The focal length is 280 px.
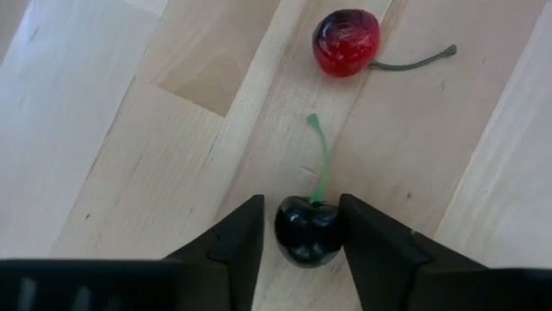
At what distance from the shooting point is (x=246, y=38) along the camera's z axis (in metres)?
0.104

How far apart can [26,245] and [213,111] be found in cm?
9.1

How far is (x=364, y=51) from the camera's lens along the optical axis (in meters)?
0.092

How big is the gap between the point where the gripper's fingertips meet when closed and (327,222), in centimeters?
1.8

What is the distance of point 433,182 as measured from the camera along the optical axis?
0.096m

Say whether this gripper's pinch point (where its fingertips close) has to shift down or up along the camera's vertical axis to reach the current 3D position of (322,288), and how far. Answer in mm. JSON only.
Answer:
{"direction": "down", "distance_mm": 28}

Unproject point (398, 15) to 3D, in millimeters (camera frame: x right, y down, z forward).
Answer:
(44, -52, 100)

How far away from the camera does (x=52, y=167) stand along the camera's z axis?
10.8cm

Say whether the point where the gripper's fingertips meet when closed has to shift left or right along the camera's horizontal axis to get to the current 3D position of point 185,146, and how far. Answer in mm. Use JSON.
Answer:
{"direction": "left", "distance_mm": 45}

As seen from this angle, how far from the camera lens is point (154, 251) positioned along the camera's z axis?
0.106m

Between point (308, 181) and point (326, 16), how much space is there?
0.187ft

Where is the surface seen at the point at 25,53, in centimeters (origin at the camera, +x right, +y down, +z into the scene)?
(-10.0, -4.1, 10.9)

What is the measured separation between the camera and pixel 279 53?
0.103m

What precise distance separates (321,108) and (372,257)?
2.09 inches

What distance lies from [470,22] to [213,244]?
0.367ft

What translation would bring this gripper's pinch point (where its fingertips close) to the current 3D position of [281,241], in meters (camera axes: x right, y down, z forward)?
(-0.009, 0.009, -0.015)

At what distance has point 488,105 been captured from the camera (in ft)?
0.311

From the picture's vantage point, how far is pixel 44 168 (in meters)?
0.108

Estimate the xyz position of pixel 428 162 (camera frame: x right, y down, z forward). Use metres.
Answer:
(0.052, 0.001, 0.097)

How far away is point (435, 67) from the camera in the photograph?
98 millimetres

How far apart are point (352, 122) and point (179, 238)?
0.253ft

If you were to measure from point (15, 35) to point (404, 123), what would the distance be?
15.3 centimetres
